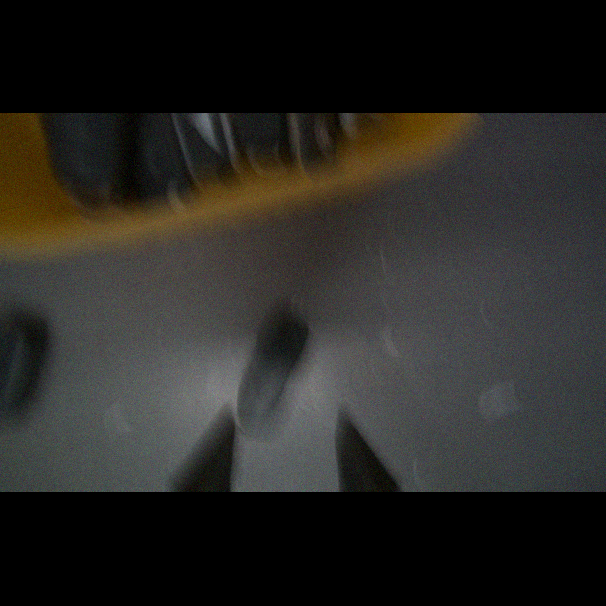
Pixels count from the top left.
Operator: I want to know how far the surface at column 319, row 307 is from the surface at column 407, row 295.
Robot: 67 mm.
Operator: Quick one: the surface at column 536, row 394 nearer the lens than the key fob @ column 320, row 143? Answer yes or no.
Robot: No.
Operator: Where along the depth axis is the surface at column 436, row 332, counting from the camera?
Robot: 164 mm.
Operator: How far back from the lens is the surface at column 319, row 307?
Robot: 155 mm.
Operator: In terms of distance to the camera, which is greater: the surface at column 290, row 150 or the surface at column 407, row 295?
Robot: The surface at column 407, row 295.
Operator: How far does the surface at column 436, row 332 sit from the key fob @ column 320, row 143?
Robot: 148 mm.
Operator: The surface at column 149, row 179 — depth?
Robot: 116 mm.
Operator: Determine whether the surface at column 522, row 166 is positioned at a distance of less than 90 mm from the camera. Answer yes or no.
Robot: No.
